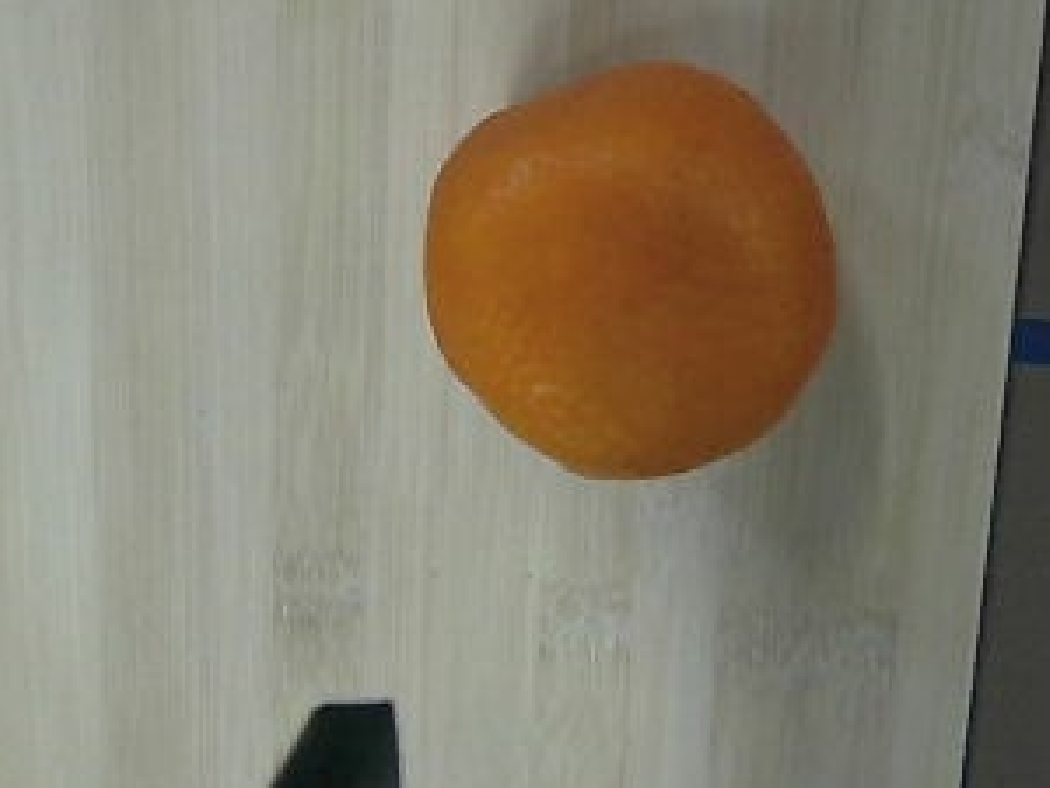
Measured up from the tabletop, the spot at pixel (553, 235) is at 48 mm.
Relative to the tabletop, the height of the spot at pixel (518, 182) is 41 mm.
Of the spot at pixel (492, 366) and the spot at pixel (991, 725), the spot at pixel (492, 366) is higher.
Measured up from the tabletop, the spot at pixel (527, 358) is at 52 mm.
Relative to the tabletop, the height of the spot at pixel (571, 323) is 53 mm.
